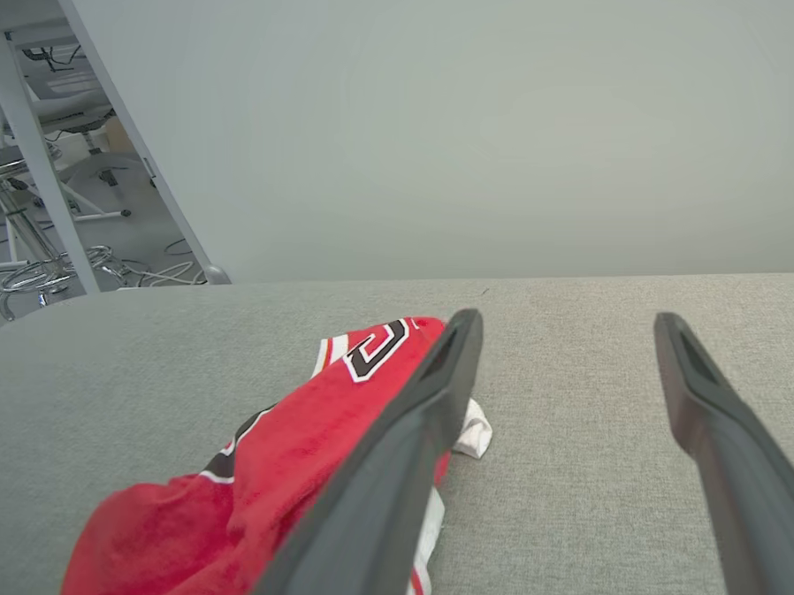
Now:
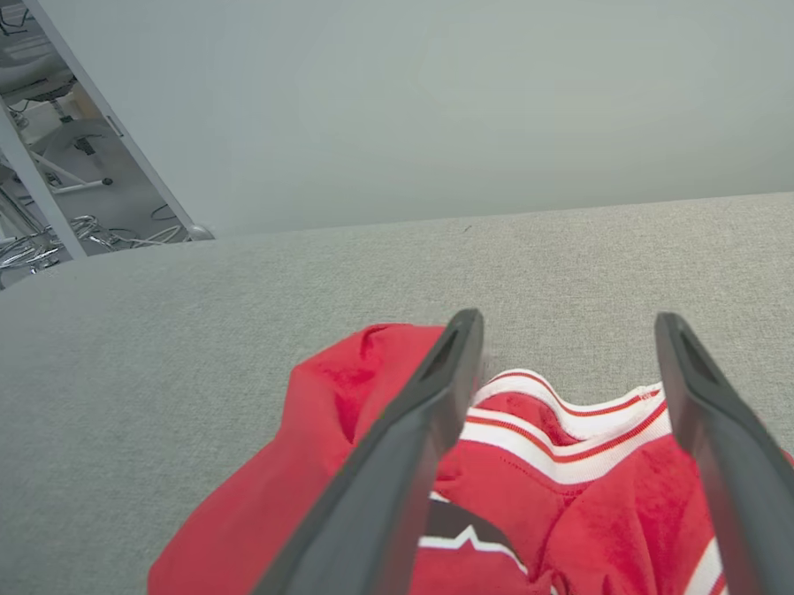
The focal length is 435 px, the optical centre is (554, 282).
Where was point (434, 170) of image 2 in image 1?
[452, 229]
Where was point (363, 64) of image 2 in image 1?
[395, 130]
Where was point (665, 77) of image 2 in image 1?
[677, 158]
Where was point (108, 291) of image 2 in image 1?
[127, 330]
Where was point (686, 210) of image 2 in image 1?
[696, 286]
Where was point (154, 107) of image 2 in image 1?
[190, 153]
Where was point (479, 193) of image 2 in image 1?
[493, 253]
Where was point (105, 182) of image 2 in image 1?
[124, 213]
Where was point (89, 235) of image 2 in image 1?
[102, 265]
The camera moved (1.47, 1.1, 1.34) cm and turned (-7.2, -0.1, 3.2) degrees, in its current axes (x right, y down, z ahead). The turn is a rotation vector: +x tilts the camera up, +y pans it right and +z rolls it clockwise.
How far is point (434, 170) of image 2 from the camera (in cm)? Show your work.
In image 1: (452, 229)
Lens distortion: small
With the camera's turn undone = (452, 229) rotated by (7.2, 0.1, -3.2) degrees = (446, 178)
Parallax in x = 446 - 434 = 12 px
Pixels from centre = 446 - 554 = -108 px
Depth = (focal length × move right - pixels from centre × move ahead) / parallax = (435 × 1.47 - (-108) × 1.34) / 12 = (639.45 - (-144.72)) / 12 = 784.17 / 12 = 65.3 cm
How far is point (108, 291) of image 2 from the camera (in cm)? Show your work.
In image 1: (127, 330)
Lens distortion: too large to triangulate
Estimated depth ≈ 41.7 cm
